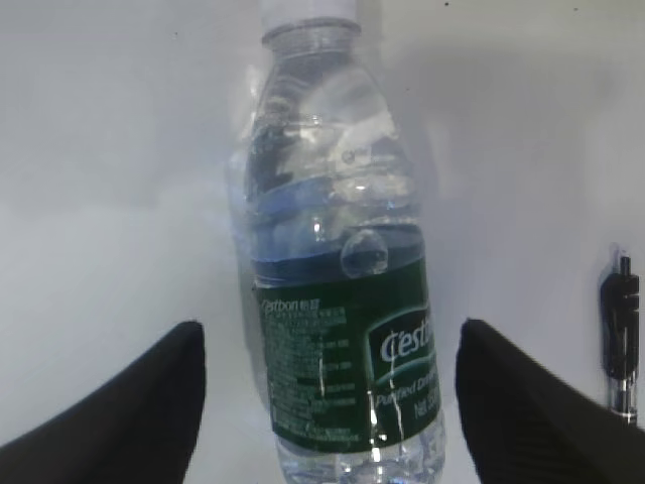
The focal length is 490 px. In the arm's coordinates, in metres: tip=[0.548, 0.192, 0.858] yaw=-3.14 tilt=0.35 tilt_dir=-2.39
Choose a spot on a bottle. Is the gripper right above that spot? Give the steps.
Bottle: at (337, 237)
Where the gripper would land: (306, 321)
Error right in the picture ≈ 0.010 m
Error up in the picture ≈ 0.024 m
Picture right, in the arm's axes = (cos(yaw), sin(yaw)) = (cos(-3.14), sin(-3.14)) = (-1.000, -0.002)
Picture up, in the arm's axes = (-sin(yaw), cos(yaw)) = (0.002, -1.000)
Move = error right * picture right + error up * picture up = 0.010 * (-1.000, -0.002) + 0.024 * (0.002, -1.000) = (-0.010, -0.024) m
Goal = tip + move = (0.548, 0.192) + (-0.010, -0.024) = (0.538, 0.168) m
Distance to move = sqrt((-0.010)^2 + (-0.024)^2) = 0.026 m
Lined up (within 0.02 m)? 0.026 >= 0.02, so no
